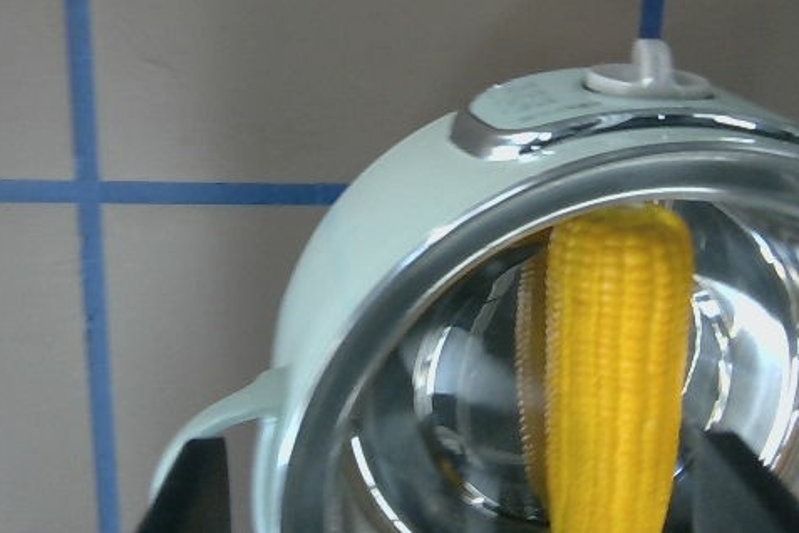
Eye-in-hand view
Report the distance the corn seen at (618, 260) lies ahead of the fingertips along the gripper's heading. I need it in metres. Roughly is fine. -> 0.08 m
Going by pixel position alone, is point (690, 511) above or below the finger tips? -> below
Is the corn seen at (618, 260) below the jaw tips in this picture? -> no
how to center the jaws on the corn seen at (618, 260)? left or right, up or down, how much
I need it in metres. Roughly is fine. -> right by 0.06 m and up by 0.02 m
